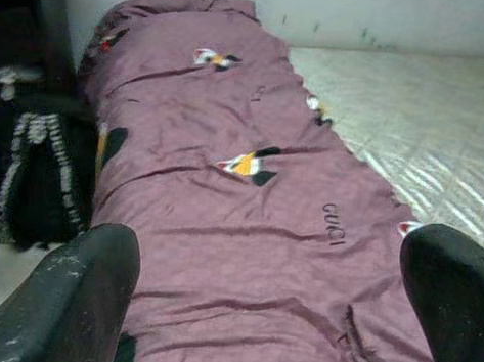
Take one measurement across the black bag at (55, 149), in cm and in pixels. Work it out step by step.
Real size ~ 37.5 cm
Edge pixels: (36, 243), (66, 97)
Size in pixels = sqrt((66 - 36)**2 + (243 - 97)**2) = 149 px
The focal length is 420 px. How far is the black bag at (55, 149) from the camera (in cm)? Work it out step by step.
Distance from the camera = focal length * real size / size in pixels = 420 * 37.5 / 149 = 105.7 cm
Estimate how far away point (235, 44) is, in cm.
115.9
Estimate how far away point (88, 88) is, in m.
1.110
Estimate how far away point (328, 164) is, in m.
0.774
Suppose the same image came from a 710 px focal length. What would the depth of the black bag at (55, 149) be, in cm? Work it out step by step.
Distance from the camera = focal length * real size / size in pixels = 710 * 37.5 / 149 = 178.7 cm
